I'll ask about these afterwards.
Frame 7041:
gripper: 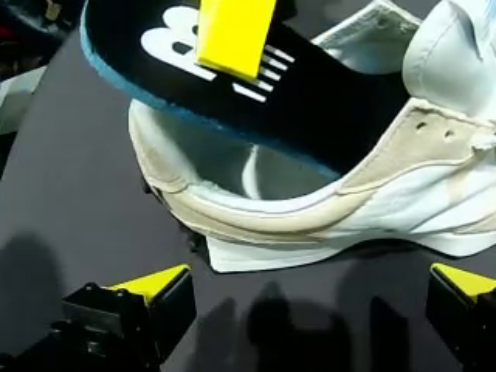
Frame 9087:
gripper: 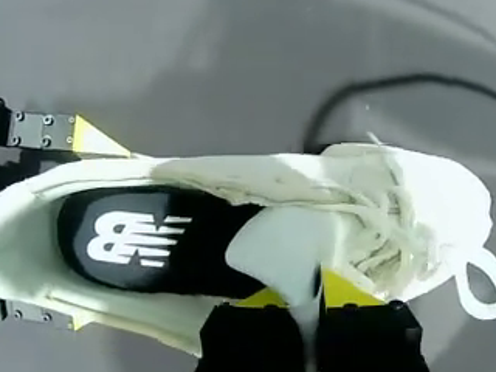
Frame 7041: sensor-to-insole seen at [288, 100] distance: 11.0cm
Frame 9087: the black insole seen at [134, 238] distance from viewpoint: 17.3cm
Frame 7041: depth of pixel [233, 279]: 20.8cm
